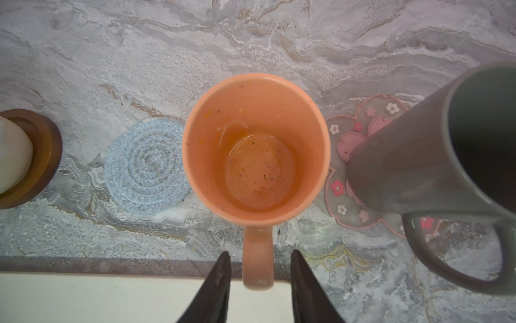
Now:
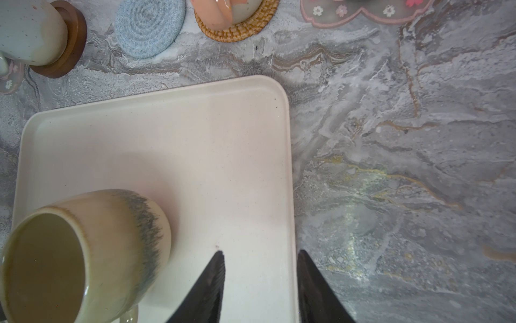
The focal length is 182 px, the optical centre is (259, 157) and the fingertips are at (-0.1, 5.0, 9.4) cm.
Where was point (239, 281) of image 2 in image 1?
out of view
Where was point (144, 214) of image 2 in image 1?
out of view
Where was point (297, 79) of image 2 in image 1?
[321, 279]
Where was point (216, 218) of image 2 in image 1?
out of view
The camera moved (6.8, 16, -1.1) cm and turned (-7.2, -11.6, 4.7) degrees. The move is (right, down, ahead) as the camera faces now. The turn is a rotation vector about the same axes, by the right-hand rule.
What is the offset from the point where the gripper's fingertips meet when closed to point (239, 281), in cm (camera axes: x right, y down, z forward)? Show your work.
Match in image 1: out of view, so can't triangulate
Estimated depth: about 17.8 cm
Right of the camera: about -1.9 cm
Down from the camera: about 11.4 cm
From the fingertips = (right, down, depth) - fingertips = (-1.9, 11.4, 17.8) - (-0.1, 5.0, 9.4) = (-1.8, 6.4, 8.4) cm
Would the fingertips close on that exact spot? no
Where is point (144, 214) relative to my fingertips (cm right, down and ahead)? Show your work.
Match in image 1: out of view, so can't triangulate
Estimated depth: about 15.6 cm
Right of the camera: about -9.9 cm
Down from the camera: about 4.6 cm
From the fingertips = (right, down, depth) - fingertips = (-9.9, 4.6, 15.6) - (-0.1, 5.0, 9.4) = (-9.8, -0.4, 6.2) cm
Would the fingertips close on that exact spot? no
